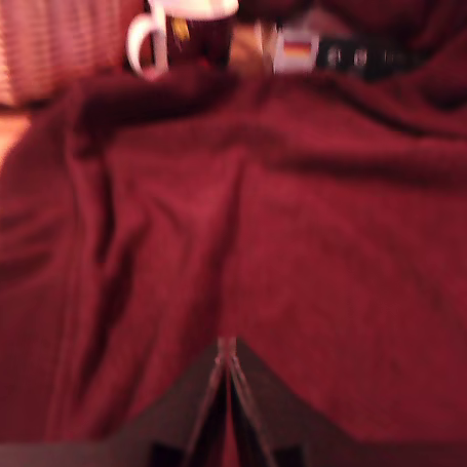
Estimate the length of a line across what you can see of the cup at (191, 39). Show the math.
Actual span ≈ 9.4 cm
Edge pixels: (127, 39), (231, 39)
Apparent span = 231 − 127 = 104 px
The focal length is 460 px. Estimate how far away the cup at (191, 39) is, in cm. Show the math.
Depth = focal length × actual span ÷ apparent span = 460 × 9.4 ÷ 104 = 41.6 cm
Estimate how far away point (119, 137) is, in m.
0.376
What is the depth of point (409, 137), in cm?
41.8
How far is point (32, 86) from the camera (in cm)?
39.1
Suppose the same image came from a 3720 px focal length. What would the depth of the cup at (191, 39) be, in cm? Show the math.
Depth = focal length × actual span ÷ apparent span = 3720 × 9.4 ÷ 104 = 336.2 cm
